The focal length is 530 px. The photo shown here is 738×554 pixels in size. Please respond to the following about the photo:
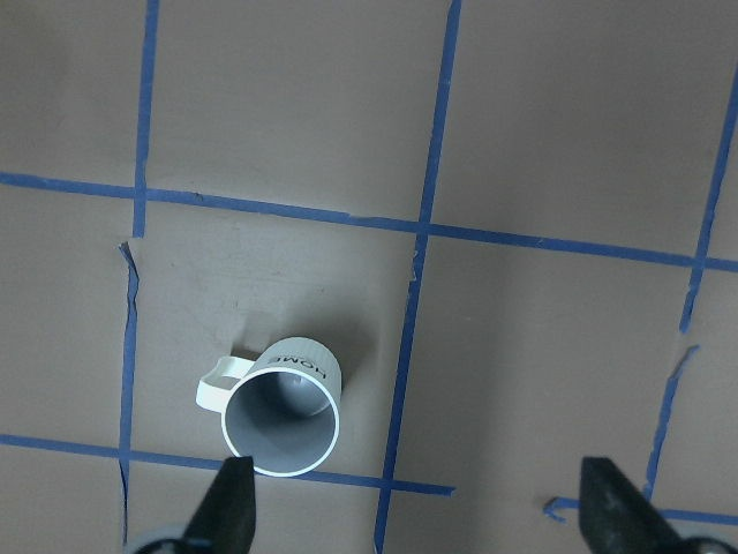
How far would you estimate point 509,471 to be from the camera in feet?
1.620

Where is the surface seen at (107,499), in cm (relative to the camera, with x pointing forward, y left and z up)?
(49.7, 24.6, -20.5)

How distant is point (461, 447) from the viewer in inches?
19.30

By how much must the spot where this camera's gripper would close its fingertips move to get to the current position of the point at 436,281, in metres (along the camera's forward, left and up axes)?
(0.306, -0.044, 0.056)

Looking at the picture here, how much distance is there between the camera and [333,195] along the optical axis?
45.5 cm

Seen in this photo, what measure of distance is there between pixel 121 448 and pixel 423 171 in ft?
1.212

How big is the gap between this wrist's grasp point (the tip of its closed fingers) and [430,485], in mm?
363

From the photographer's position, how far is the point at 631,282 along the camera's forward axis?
1.531 ft

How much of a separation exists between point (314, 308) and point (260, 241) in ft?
0.245

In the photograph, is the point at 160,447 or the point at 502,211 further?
the point at 160,447

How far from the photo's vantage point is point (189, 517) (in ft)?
1.643

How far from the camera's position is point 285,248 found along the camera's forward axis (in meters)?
0.462

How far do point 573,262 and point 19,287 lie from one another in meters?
0.484

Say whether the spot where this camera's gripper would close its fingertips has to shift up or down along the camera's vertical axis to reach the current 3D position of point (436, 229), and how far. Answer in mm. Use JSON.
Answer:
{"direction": "up", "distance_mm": 101}

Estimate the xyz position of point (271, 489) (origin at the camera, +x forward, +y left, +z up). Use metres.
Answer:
(0.497, 0.093, -0.196)

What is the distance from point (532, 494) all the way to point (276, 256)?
321 millimetres

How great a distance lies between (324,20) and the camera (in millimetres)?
433

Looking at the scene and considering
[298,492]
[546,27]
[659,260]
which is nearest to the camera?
[546,27]

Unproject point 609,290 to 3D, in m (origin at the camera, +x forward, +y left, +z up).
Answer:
(0.468, -0.208, -0.010)

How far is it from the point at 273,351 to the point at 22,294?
0.761 ft

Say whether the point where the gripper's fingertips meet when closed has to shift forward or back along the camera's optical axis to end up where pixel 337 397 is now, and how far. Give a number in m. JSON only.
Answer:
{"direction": "forward", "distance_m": 0.246}

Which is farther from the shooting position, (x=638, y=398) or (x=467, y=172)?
(x=638, y=398)

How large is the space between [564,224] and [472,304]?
0.104 meters

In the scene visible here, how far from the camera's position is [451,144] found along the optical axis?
44.8 centimetres

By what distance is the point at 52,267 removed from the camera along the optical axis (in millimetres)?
463

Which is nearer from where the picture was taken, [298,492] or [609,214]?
[609,214]

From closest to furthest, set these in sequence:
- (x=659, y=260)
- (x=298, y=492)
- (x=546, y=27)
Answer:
(x=546, y=27)
(x=659, y=260)
(x=298, y=492)
